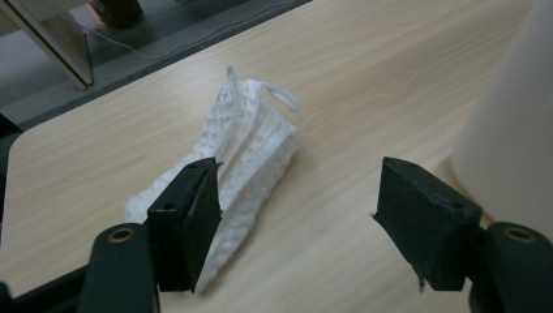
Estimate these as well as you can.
white cloth (x, y):
<244, 153>
